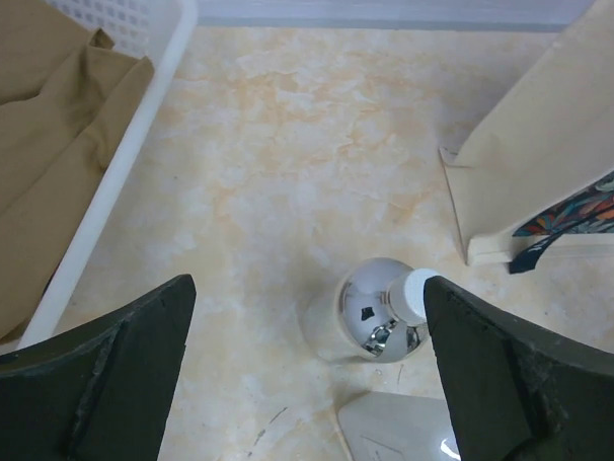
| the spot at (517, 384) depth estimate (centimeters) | 8.2 |
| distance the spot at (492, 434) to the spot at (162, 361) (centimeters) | 9.2 |
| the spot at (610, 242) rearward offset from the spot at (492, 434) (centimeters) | 39.8 |
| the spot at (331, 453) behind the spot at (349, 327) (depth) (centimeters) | 7.8 |
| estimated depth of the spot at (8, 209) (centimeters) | 24.3 |
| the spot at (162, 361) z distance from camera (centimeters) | 11.8 |
